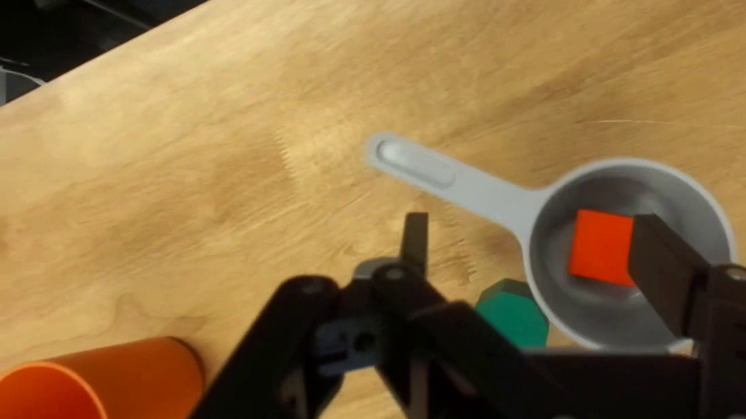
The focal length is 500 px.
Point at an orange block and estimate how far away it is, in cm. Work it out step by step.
Pixel: (599, 247)
Opposite edges: (600, 281), (612, 213)
Span in the image = √((612 - 600)² + (281 - 213)²) = 69 px
Physical span ≈ 3.3 cm
Distance from the camera = focal length × physical span / span in the image = 500 × 3.3 / 69 = 23.9 cm
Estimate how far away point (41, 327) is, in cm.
33.2
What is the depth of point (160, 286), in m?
0.317
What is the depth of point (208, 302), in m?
0.311
